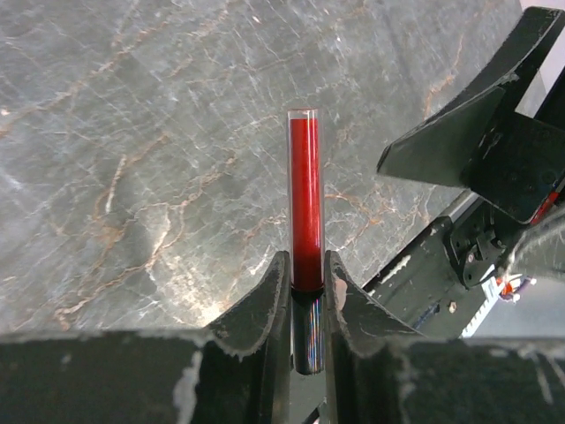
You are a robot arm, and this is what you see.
Which object lies further away from the lens, the red-black pencil at (305, 203) or the spot at pixel (282, 36)? Reply in plain English.
Seen from the camera, of the red-black pencil at (305, 203) and the spot at pixel (282, 36) the further one is the spot at pixel (282, 36).
closer one? the spot at pixel (403, 208) / the spot at pixel (325, 156)
Reply in plain English.
Measured from the camera, the closer of the spot at pixel (403, 208) and the spot at pixel (325, 156) is the spot at pixel (325, 156).
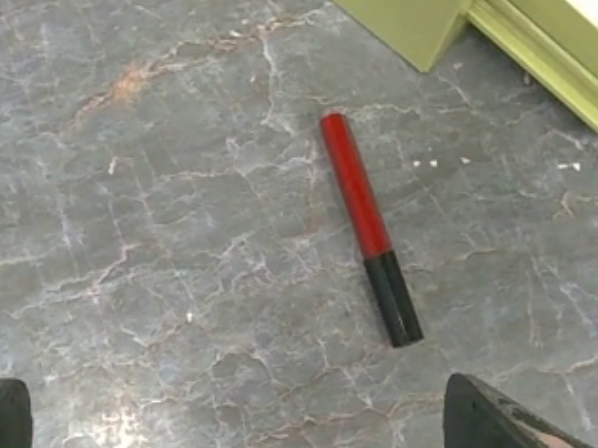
Which object lies further away from the lens, the spot at pixel (505, 429) or the spot at pixel (441, 190)? Reply in plain English.
Seen from the camera, of the spot at pixel (505, 429) and the spot at pixel (441, 190) the further one is the spot at pixel (441, 190).
